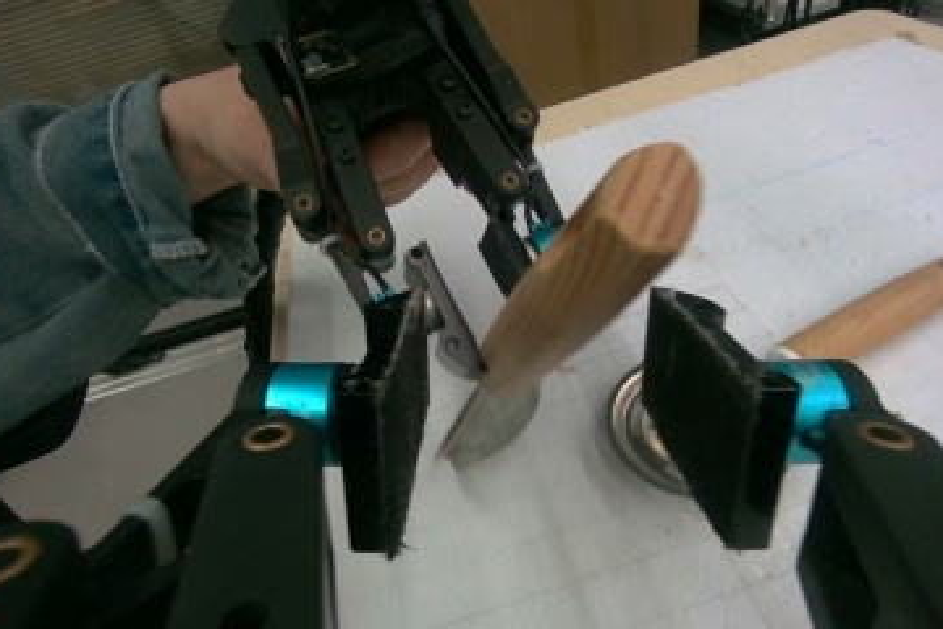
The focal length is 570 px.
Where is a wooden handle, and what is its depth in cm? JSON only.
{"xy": [855, 328], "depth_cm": 23.7}
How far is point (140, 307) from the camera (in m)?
0.280
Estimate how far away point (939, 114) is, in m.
0.366
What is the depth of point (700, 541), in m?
0.207
